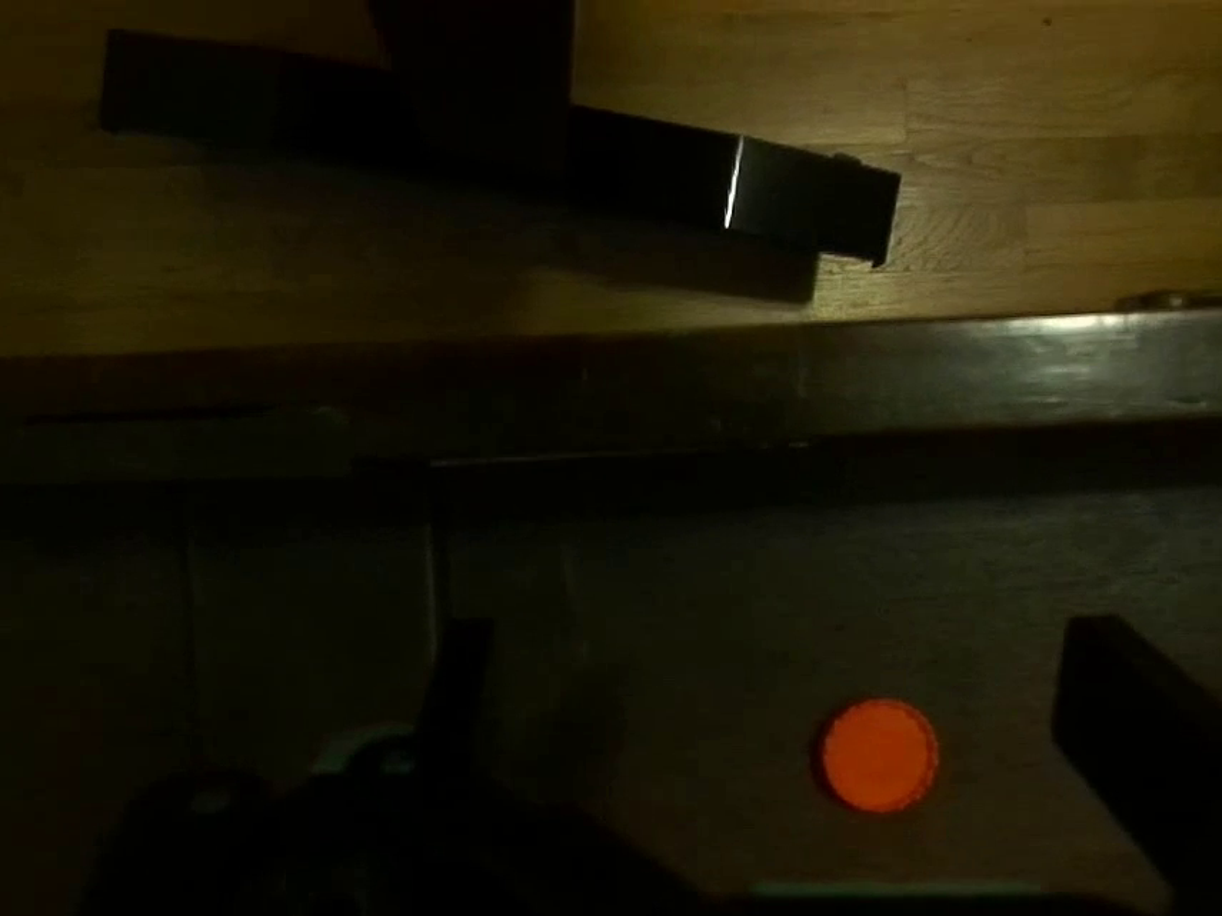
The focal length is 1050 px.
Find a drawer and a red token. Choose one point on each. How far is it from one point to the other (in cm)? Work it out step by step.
Drawer: at (956, 375), depth ~ 19.9 cm
Red token: at (881, 753), depth ~ 29.7 cm
Gap across the image ~ 9.5 cm
Depth gap = 29.7 - 19.9 = 9.8 cm
Total distance = sqrt(gap across the image**2 + depth gap**2) = sqrt(9.5**2 + 9.8**2) = 13.6 cm
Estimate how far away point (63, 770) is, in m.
0.296
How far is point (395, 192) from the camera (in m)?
0.918
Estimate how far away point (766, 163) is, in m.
0.810
